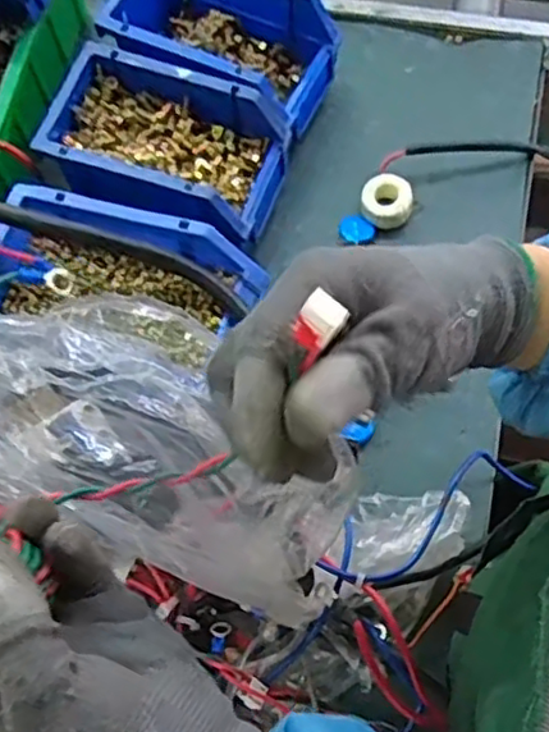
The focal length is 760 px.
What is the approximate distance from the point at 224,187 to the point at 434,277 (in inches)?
13.04

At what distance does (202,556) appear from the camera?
0.38 meters

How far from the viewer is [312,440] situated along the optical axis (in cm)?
26.5

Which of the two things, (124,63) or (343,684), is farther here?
(124,63)

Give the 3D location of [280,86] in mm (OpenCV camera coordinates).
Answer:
(8, -222, 678)

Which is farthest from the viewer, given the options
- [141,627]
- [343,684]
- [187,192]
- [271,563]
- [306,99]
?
[306,99]

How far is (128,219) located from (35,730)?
0.39 meters

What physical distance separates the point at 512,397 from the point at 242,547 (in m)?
0.16

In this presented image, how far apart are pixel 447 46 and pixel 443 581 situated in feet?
1.51

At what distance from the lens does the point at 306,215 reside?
2.111 ft

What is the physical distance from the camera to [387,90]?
69.1 cm

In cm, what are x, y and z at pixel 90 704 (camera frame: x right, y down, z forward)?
(-5.9, 10.9, 23.5)

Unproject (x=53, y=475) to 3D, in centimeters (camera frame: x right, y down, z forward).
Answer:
(-9.8, 5.1, 34.5)

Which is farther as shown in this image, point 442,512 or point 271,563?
point 442,512

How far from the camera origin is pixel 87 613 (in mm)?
297

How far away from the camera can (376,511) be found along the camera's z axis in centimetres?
49.8

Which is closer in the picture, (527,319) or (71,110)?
(527,319)

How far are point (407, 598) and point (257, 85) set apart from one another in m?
0.38

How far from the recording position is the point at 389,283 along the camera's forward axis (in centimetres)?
29.0

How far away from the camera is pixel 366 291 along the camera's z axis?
0.29m

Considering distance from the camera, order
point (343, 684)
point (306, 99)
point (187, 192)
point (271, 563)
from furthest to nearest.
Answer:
point (306, 99) → point (187, 192) → point (343, 684) → point (271, 563)

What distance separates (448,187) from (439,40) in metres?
0.14

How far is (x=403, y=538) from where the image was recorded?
478 mm
